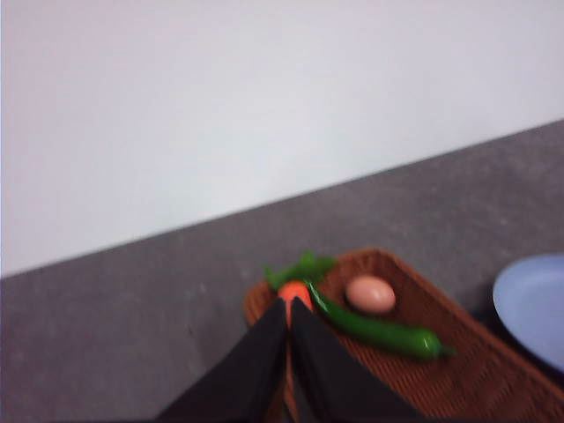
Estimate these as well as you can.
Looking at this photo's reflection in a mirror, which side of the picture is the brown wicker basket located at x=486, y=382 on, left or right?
Left
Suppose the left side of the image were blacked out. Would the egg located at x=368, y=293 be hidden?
No
